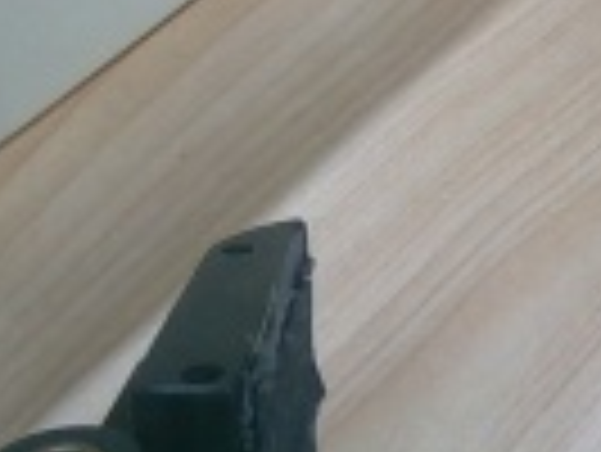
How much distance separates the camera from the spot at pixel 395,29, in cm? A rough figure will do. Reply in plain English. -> 21 cm.
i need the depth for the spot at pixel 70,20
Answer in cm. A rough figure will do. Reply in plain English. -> Looks like 17 cm.
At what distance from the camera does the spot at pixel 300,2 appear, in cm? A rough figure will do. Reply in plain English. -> The spot at pixel 300,2 sits about 21 cm away.
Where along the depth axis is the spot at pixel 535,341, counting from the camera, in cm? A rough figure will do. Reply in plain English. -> It's roughly 18 cm from the lens.
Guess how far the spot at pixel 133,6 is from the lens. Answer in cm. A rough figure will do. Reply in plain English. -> About 19 cm from the camera.
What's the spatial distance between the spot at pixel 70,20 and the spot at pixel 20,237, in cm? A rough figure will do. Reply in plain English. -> Best guess: 4 cm.
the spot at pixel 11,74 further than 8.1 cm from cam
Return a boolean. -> True
